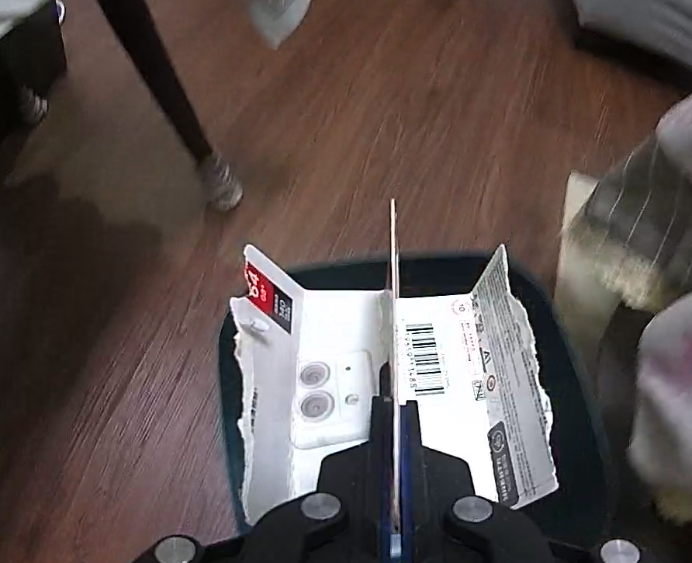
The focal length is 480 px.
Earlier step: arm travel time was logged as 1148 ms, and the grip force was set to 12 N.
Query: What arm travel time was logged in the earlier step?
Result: The logged arm travel time was 1148 ms.
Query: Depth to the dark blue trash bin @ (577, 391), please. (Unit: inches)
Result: 10.8 inches
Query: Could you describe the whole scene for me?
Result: A black gripper holds a thin, flat piece seen edge-on above a dark bin containing torn white printed packaging. The bin stands on a reddish-brown wood-look floor. A dark furniture leg is at the upper left, and some fabric is at the right edge.
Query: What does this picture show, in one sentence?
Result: It shows a black gripper holding a thin, flat piece over a dark bin with torn white packaging in it.
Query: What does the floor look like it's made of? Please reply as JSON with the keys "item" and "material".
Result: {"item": "floor", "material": "wood or wood-look laminate"}
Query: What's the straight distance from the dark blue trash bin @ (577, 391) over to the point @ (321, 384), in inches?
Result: 8.3 inches
